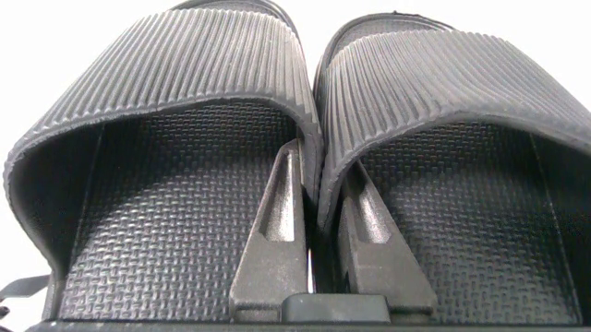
camera-to-spot at column 149, row 139 distance (inches):
4.2
camera-to-spot at column 222, row 142 distance (inches):
4.6
Distance (the spot at column 423, row 146, the spot at column 169, row 140) (inches):
3.6
camera range to the spot at column 240, row 136 (inches):
4.7
camera depth of the spot at column 227, row 125 (inches):
4.7
3D distance between the spot at column 149, row 139 and the spot at column 240, row 136 (inches):
1.3
the spot at column 184, row 132 distance from viewpoint (inches):
4.4
